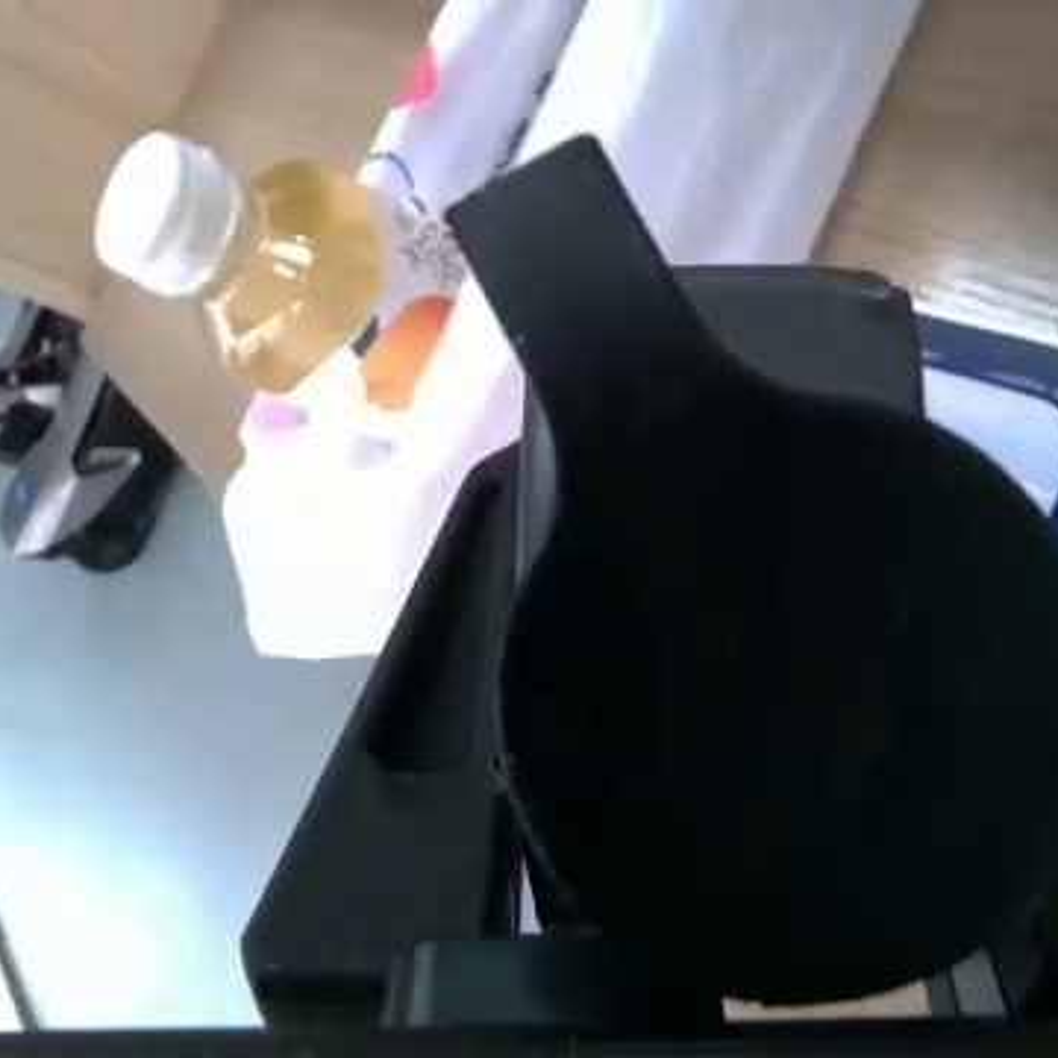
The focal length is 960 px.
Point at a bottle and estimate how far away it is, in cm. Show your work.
Position in the image: (318, 268)
Opposite edges: (225, 363), (315, 166)
Size in pixels = sqrt((315 - 225)^2 + (363 - 166)^2) = 217 px
True size: about 6.2 cm
Depth = focal length * true size / size in pixels = 960 * 6.2 / 217 = 27.4 cm
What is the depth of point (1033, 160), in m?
0.287
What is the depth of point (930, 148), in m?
0.309
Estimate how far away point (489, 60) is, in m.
0.331
